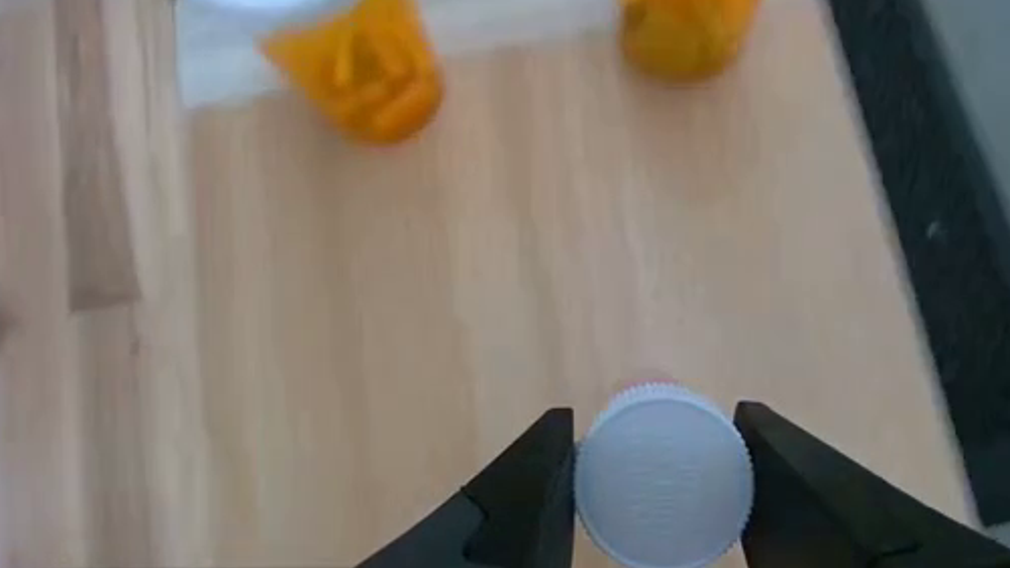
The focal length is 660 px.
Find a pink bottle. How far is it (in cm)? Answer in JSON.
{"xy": [665, 478], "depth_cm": 9.2}
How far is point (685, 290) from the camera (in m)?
0.178
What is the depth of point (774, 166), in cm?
18.4
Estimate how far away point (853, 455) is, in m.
0.167
